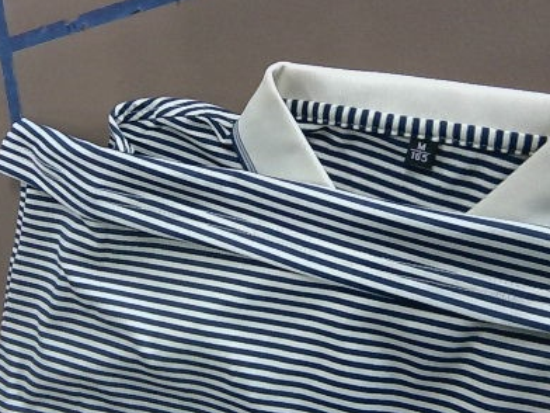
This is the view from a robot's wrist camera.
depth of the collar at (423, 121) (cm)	31
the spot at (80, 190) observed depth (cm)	35
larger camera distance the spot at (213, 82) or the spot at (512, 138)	spot at (213, 82)
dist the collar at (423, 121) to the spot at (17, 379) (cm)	26
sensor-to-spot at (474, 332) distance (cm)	29
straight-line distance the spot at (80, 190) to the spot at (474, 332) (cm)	21
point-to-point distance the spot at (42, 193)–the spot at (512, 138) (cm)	25
